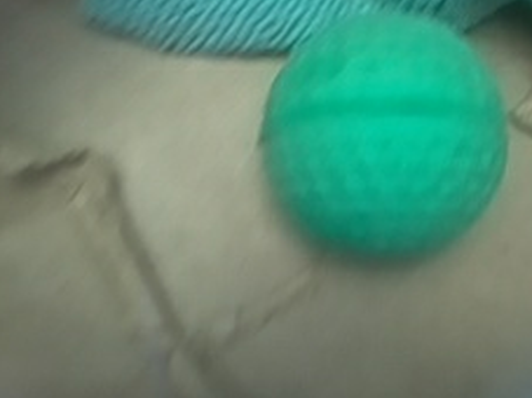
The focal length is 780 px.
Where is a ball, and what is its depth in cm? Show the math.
Pixel: (383, 127)
Endpoints: (263, 135), (507, 135)
Size in the image = 507 - 263 = 244 px
Real size ~ 4.0 cm
Distance from the camera = focal length * real size / size in the image = 780 * 4.0 / 244 = 12.8 cm
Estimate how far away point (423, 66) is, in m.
0.12
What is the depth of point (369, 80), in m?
0.12
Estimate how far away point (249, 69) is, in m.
0.15
